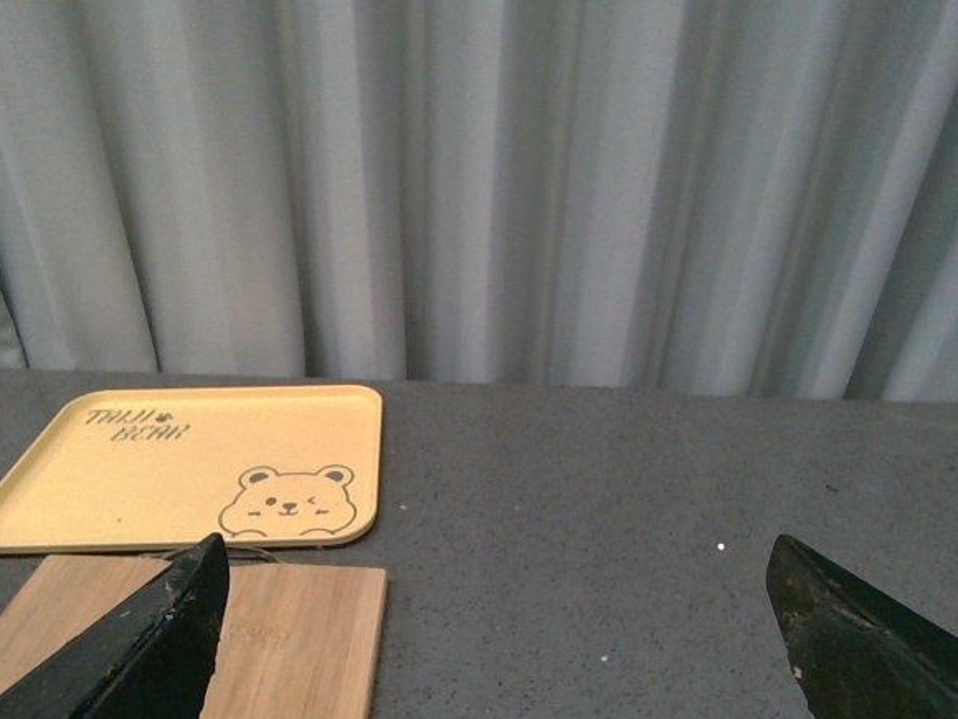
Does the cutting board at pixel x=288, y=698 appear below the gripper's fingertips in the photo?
Yes.

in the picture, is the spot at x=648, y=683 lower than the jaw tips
Yes.

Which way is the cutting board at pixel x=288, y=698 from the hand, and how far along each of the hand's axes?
86 millimeters to the left, 249 millimeters down and 154 millimeters forward to reach the cutting board at pixel x=288, y=698.

